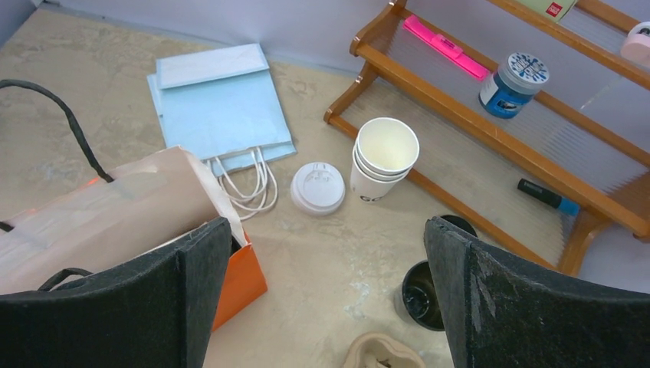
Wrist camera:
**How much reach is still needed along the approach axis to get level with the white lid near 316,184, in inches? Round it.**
10

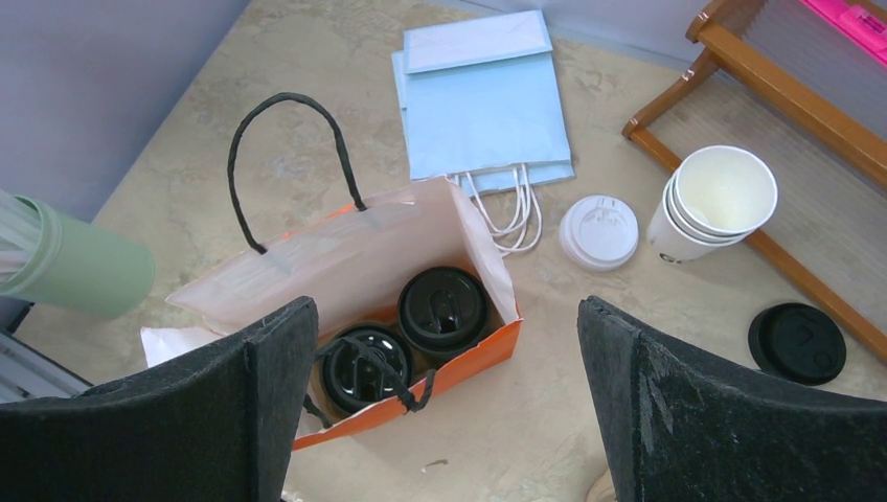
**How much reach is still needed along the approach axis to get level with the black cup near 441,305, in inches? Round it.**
6

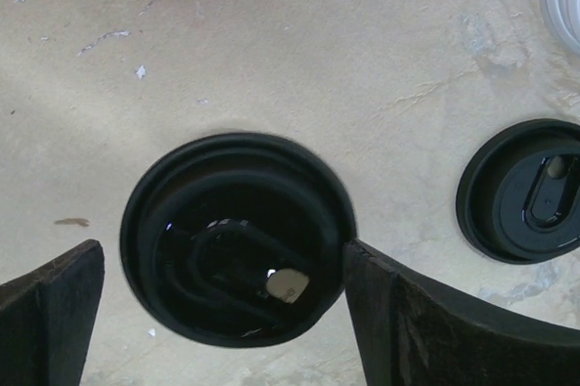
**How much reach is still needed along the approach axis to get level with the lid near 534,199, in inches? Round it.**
3

